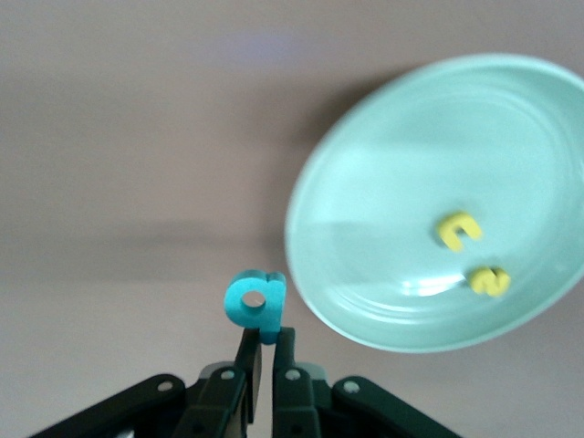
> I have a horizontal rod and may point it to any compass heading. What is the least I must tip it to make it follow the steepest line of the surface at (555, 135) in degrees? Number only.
23
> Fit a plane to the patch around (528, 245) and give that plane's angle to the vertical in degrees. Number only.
75
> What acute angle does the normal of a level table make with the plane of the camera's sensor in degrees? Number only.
61
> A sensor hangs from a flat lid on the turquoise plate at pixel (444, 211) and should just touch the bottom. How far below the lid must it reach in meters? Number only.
0.022
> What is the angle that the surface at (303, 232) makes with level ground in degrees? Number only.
48
